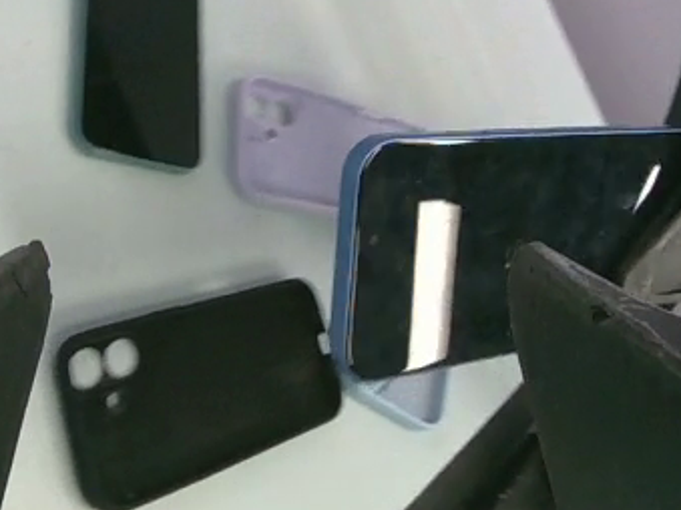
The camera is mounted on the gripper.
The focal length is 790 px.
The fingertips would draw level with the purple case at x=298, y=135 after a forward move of 221 millimetres.
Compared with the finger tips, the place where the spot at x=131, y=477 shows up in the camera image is lower.
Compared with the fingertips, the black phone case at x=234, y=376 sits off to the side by 22 millimetres left.
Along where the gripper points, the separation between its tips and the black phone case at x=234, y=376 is 78 millimetres.
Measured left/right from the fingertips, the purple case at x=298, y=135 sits 11 millimetres right.
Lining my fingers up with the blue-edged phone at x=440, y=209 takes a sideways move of 47 millimetres right.
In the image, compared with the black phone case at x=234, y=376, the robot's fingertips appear higher.
